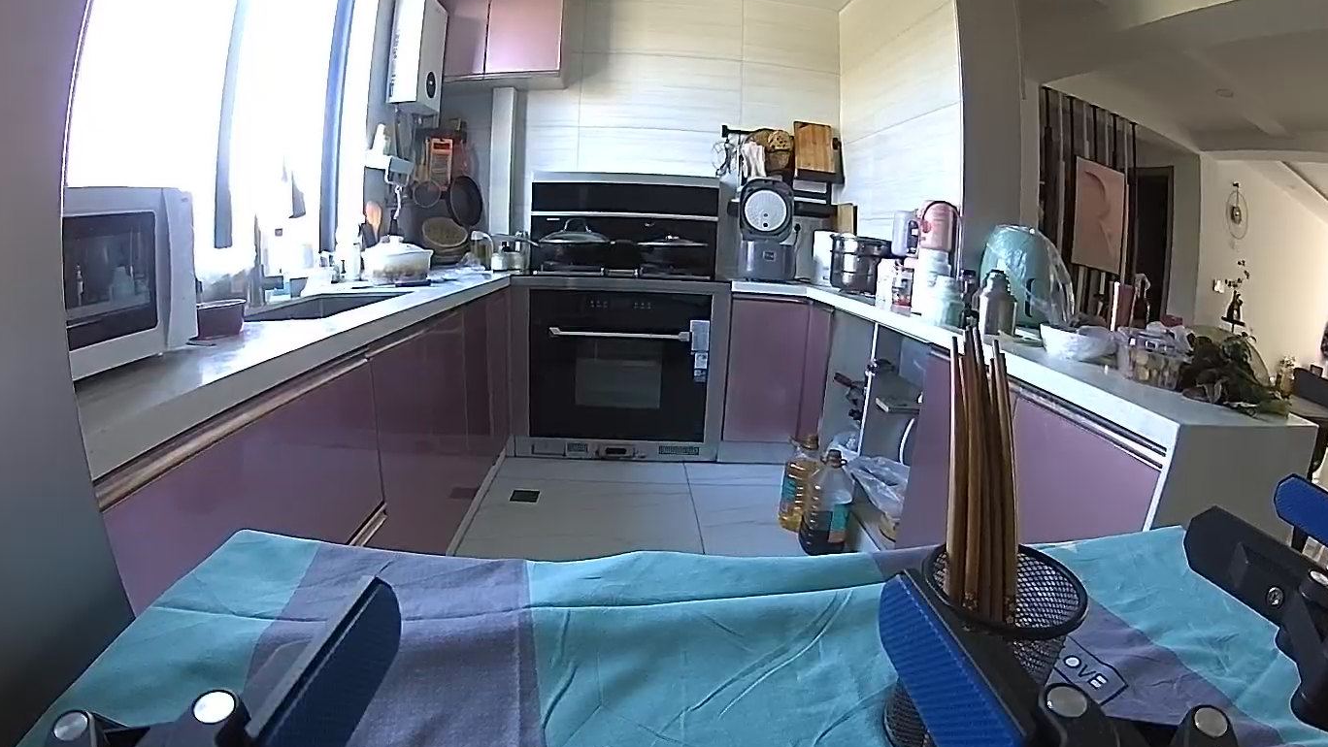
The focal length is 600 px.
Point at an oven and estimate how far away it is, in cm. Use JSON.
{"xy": [623, 358], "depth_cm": 248.0}
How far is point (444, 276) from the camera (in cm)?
214.4
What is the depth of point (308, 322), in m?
1.022
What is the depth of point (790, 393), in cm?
253.6
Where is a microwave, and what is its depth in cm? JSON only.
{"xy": [138, 271], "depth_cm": 59.0}
